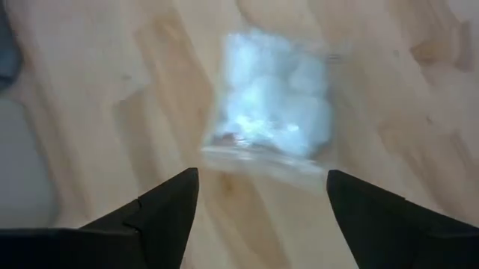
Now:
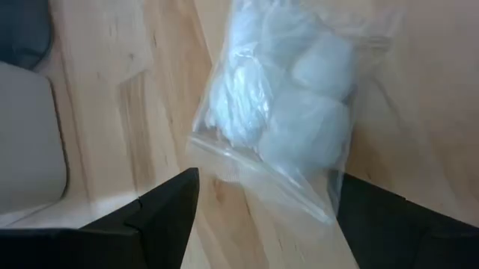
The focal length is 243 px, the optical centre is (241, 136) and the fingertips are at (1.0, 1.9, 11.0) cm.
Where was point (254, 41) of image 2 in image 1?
[260, 64]
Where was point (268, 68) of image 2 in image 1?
[274, 83]
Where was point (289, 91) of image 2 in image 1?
[289, 97]
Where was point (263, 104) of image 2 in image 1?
[274, 110]
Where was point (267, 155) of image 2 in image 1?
[285, 146]
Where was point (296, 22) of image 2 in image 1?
[286, 50]
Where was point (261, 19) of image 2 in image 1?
[261, 51]
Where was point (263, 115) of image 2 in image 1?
[274, 117]
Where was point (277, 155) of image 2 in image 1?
[291, 144]
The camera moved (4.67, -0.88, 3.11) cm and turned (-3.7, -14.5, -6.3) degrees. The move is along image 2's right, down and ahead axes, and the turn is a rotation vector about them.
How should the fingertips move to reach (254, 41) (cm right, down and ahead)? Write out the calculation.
In image 1: (260, 64)
Lens distortion: small
With the camera's turn undone = (260, 64) rotated by (3.7, 14.5, 6.3) degrees = (335, 48)
Disparity in x = 335 - 254 = 81 px
Pixels from centre = 335 - 241 = 94 px
Depth = (focal length × move right - pixels from centre × move ahead) / disparity = (243 × 4.67 - 94 × 3.11) / 81 = (1134.81 - 292.34) / 81 = 842.47 / 81 = 10.4 cm
Right of the camera = (x - centre x) × depth / focal length = (254 - 241) × 10.4 / 243 = 0.6 cm
Down from the camera = (y - centre y) × depth / focal length = (41 - 136) × 10.4 / 243 = -4.1 cm
From the fingertips = (right, down, depth) - fingertips = (0.6, -4.1, 10.4) - (1.0, 1.9, 11.0) = (-0.4, -6.0, -0.6) cm
Would the fingertips close on that exact spot? no
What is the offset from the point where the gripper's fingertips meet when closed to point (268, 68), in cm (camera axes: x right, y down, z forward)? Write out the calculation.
In image 1: (274, 83)
Lens distortion: small
With the camera's turn undone = (274, 83) rotated by (3.7, 14.5, 6.3) degrees = (349, 70)
Disparity in x = 349 - 268 = 81 px
Pixels from centre = 349 - 241 = 108 px
Depth = (focal length × move right - pixels from centre × move ahead) / disparity = (243 × 4.67 - 108 × 3.11) / 81 = (1134.81 - 335.88) / 81 = 798.93 / 81 = 9.9 cm
Right of the camera = (x - centre x) × depth / focal length = (268 - 241) × 9.9 / 243 = 1.1 cm
Down from the camera = (y - centre y) × depth / focal length = (68 - 136) × 9.9 / 243 = -2.8 cm
From the fingertips = (right, down, depth) - fingertips = (1.1, -2.8, 9.9) - (1.0, 1.9, 11.0) = (0.1, -4.7, -1.1) cm
Would the fingertips close on that exact spot? no
